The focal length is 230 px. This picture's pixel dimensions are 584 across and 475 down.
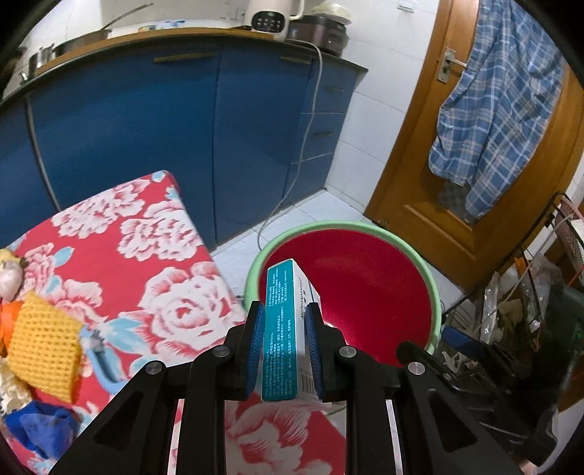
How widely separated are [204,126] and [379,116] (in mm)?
837

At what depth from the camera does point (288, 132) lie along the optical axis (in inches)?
30.74

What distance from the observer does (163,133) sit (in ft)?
1.420

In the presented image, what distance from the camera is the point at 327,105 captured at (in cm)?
83.7

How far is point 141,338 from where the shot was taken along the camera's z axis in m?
0.152

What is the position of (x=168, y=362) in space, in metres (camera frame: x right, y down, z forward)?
(-0.095, 0.090, 0.146)

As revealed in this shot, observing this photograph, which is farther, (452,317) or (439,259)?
(439,259)

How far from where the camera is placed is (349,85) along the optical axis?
0.830 metres

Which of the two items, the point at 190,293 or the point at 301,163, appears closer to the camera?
the point at 190,293

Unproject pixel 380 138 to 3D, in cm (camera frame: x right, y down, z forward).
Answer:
(46.6, -55.5, 96.0)

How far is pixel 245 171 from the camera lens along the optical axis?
75.2 centimetres

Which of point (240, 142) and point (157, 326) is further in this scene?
point (240, 142)

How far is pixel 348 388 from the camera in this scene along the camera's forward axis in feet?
0.205

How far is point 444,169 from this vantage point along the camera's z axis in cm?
73.1

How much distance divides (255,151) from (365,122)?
635mm

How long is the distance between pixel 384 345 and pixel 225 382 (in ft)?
1.134

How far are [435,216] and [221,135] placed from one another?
1006 mm

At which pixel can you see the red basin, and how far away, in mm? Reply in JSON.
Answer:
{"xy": [365, 292], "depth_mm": 379}
